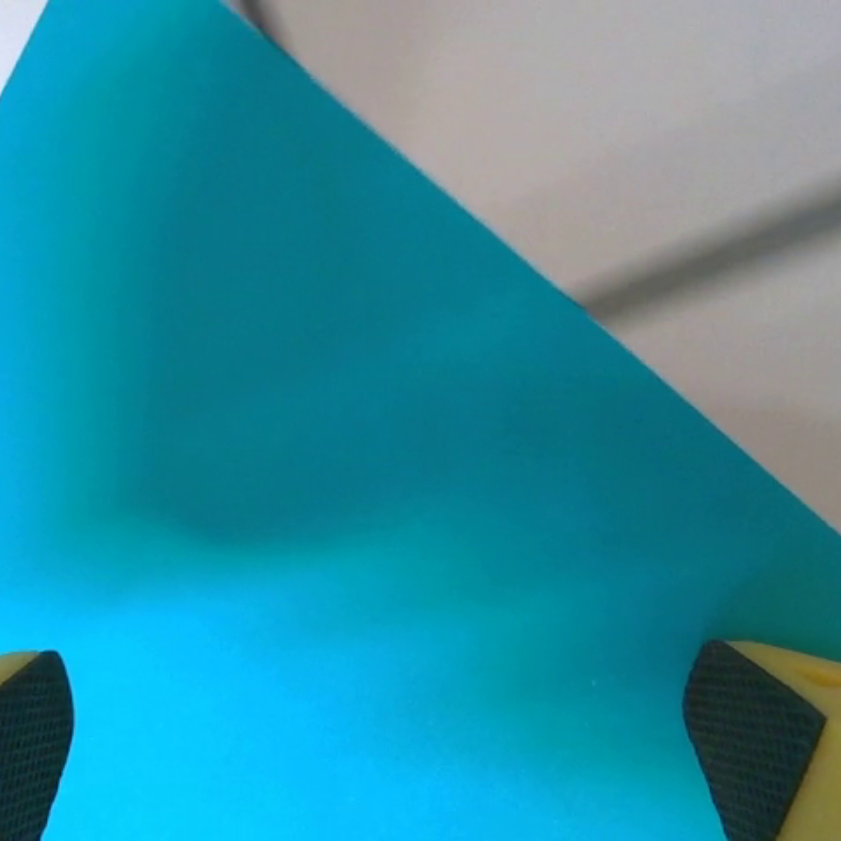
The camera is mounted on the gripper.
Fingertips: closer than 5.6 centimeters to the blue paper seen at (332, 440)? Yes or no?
Yes.
